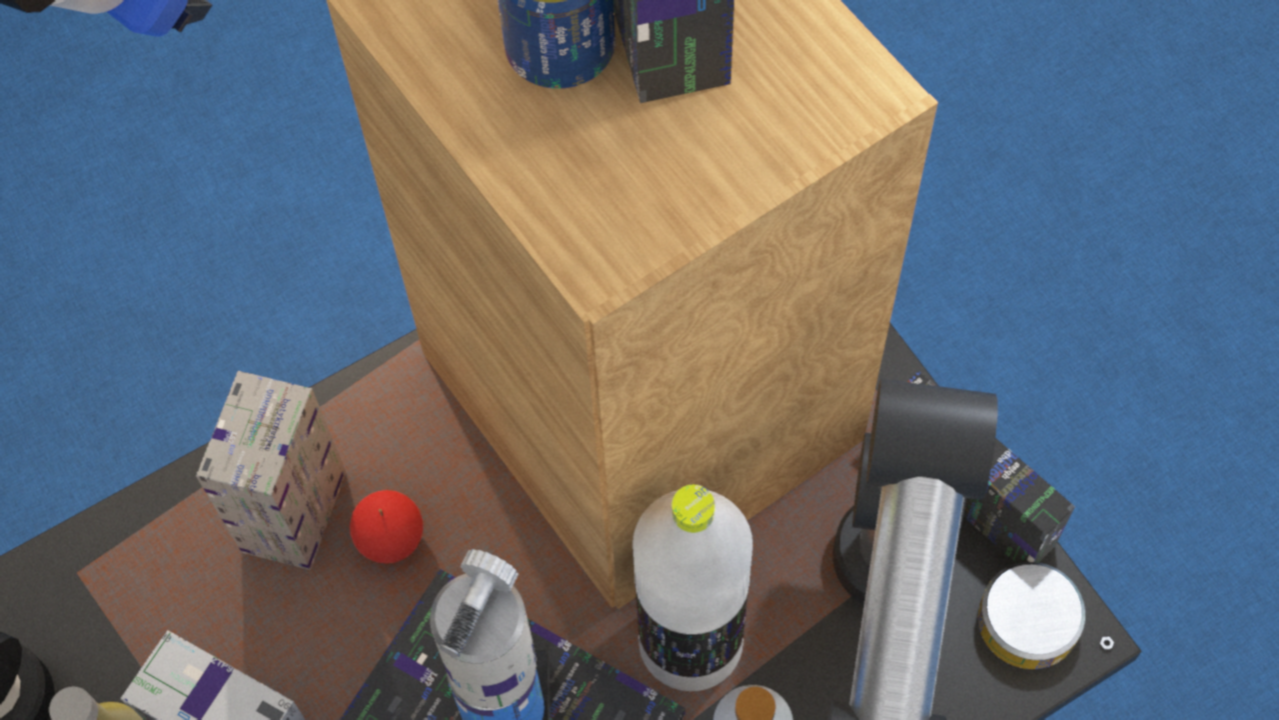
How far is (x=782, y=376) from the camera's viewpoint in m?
1.426

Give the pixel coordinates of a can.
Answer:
(1031,615)

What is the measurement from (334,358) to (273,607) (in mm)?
947

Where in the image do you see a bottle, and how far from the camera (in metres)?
(691, 587), 1.375 metres

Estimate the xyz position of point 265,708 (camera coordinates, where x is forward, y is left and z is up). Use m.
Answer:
(1.518, 0.298, -0.277)

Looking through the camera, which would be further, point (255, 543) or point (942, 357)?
point (942, 357)

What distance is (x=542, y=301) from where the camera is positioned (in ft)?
3.966

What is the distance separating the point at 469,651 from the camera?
51.37 inches

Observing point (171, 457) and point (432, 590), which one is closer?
point (432, 590)

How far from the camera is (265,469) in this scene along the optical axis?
1.497 meters

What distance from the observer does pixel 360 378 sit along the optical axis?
1724 millimetres

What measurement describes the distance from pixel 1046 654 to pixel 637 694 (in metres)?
0.338

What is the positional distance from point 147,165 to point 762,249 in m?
1.673

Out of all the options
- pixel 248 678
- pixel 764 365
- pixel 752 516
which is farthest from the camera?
pixel 752 516

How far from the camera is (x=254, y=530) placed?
1.585 m

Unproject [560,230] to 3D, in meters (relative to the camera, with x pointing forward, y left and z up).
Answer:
(1.172, 0.049, 0.079)

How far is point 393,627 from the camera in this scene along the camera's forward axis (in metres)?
1.621

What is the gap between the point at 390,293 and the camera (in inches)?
101.98

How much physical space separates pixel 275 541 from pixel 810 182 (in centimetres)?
63.9
